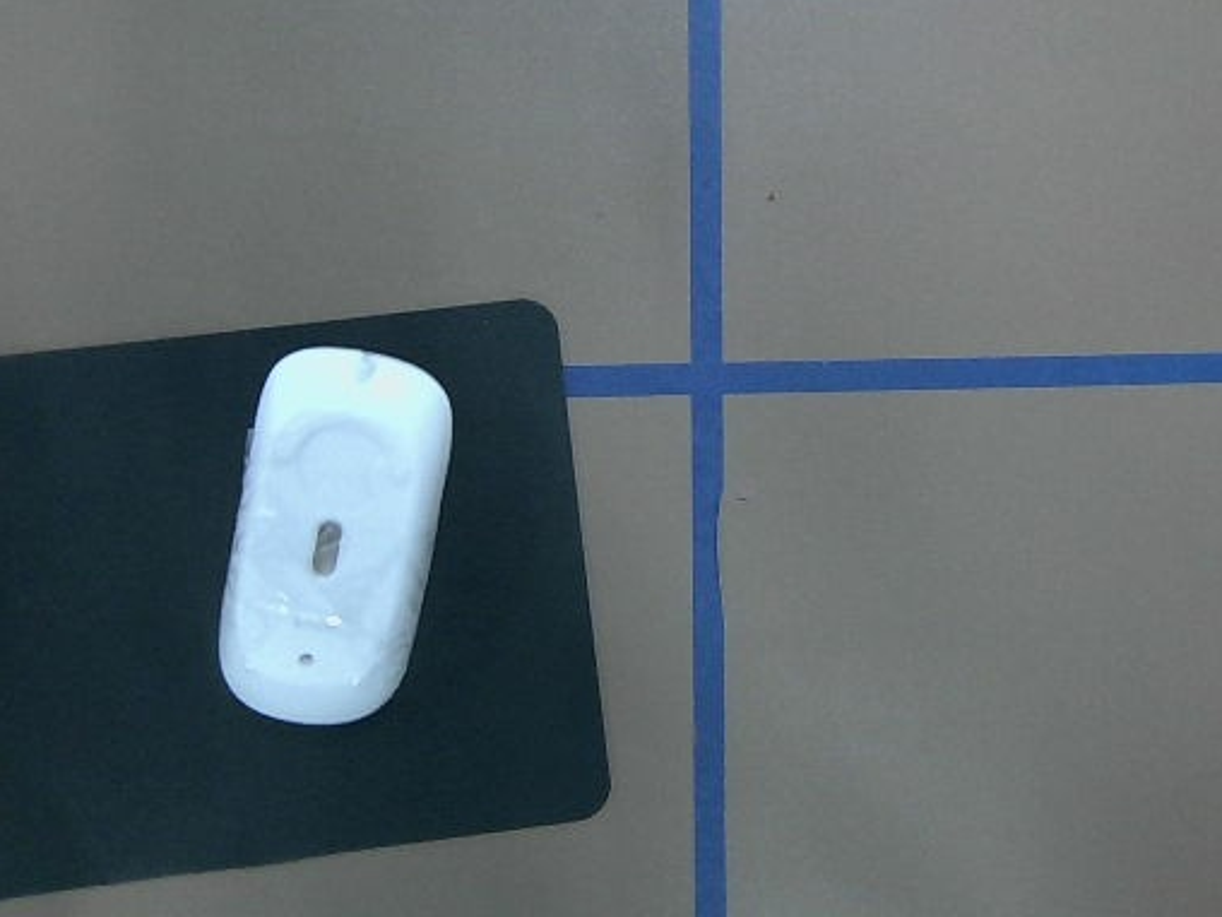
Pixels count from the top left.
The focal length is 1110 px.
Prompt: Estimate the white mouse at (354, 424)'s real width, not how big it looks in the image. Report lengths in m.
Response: 0.055 metres

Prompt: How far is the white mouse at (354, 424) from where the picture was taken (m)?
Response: 0.309 metres

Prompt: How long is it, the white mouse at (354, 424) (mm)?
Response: 108 millimetres

